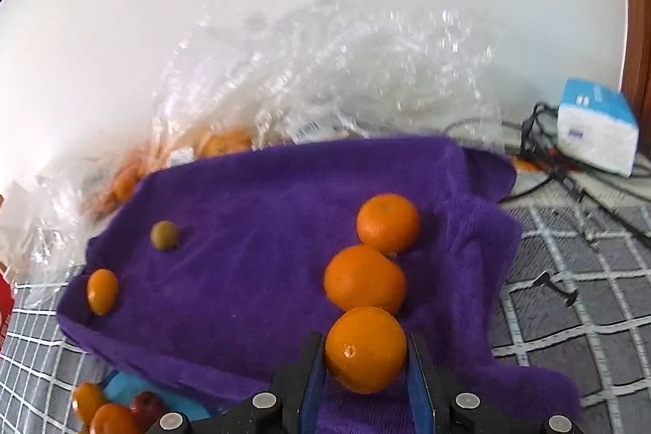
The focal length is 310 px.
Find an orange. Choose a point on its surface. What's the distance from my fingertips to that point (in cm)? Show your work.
Where the fingertips would meet: at (368, 348), depth ≈ 12.9 cm
Orange: at (366, 343), depth ≈ 10.1 cm
Forward = object depth − fingertip depth = 10.1 − 12.9 = -2.8 cm
Right of the fingertips ≈ -0.1 cm
Down from the fingertips ≈ -1.0 cm
Total distance = √(forward² + right² + down²) = √((-2.8)² + (-0.1)² + (-1.0)²) = 3.0 cm
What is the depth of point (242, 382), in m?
0.123
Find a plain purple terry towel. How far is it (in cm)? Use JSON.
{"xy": [206, 319], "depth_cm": 18.7}
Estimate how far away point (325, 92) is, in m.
0.289
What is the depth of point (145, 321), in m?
0.192
